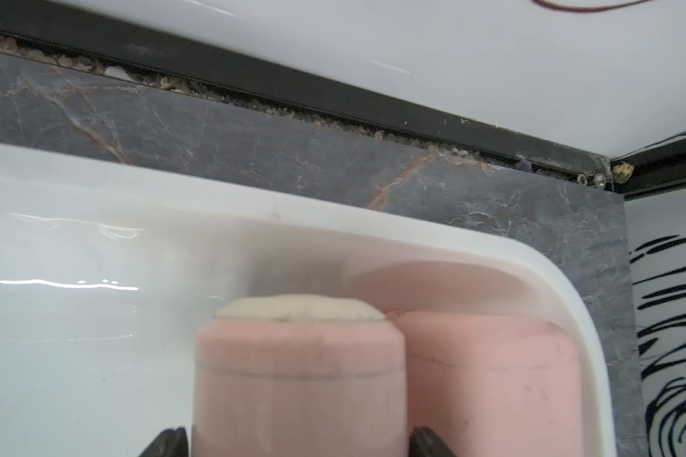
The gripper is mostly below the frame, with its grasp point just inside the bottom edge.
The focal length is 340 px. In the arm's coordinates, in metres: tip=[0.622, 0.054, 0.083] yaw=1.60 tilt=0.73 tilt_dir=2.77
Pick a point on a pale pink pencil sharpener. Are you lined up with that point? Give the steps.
Pale pink pencil sharpener: at (297, 371)
Going straight down, the gripper lands at: (298, 445)
Offset right in the image ≈ -0.009 m
Offset up in the image ≈ 0.022 m
Image right, in the arm's axes = (cos(yaw), sin(yaw)) = (cos(1.60), sin(1.60)) = (-0.029, 1.000)
Image up, in the arm's axes = (-sin(yaw), cos(yaw)) = (-1.000, -0.029)
Move = offset right × image right + offset up × image up = -0.009 × (-0.029, 1.000) + 0.022 × (-1.000, -0.029) = (-0.022, -0.010) m
Target = tip + move = (0.622, 0.054) + (-0.022, -0.010) = (0.600, 0.044) m
Distance to move = √((-0.022)² + (-0.010)²) = 0.024 m
Lined up (within 0.02 m)? 0.024 ≥ 0.02, so no
